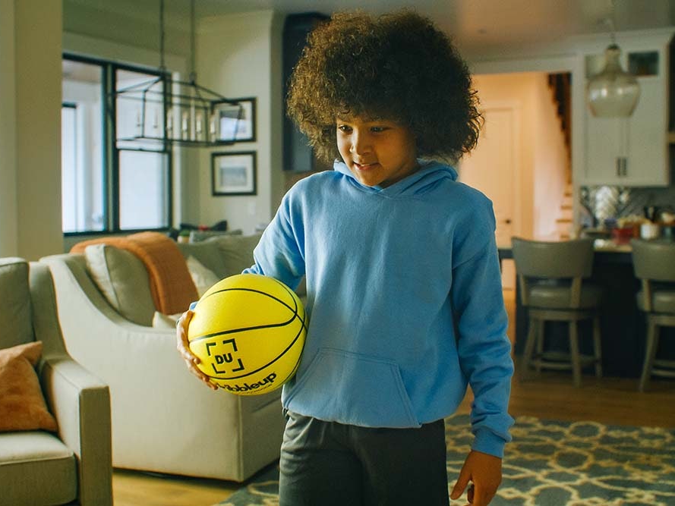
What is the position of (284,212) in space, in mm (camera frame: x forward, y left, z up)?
(1347, 90, 70)

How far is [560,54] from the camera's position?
27.4 ft

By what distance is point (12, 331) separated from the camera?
2.65 metres

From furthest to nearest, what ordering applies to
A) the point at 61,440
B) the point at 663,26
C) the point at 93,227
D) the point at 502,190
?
the point at 502,190 > the point at 663,26 > the point at 93,227 > the point at 61,440

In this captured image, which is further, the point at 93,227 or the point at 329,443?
the point at 93,227

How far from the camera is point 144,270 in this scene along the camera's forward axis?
12.1 ft

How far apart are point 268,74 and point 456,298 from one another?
18.8 ft

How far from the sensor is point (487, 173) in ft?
33.0

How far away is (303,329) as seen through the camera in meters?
1.28

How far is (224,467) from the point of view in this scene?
3022 mm

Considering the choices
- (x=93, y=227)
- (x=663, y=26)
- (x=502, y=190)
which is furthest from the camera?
(x=502, y=190)

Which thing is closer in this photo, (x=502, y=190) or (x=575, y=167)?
(x=575, y=167)

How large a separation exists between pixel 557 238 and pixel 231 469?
313 inches

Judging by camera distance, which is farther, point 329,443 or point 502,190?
point 502,190

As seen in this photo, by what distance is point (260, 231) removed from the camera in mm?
6519

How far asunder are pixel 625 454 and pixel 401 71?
2852 millimetres

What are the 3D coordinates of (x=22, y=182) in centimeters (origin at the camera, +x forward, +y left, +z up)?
(385, 153, 34)

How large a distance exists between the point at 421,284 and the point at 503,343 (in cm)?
17

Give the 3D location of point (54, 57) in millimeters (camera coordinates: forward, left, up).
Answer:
(3986, 1425, 986)

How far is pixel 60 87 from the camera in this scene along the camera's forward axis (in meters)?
4.04

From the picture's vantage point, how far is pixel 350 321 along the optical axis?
1209 mm

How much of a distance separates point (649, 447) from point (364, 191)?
2933mm

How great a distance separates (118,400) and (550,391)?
2715 mm
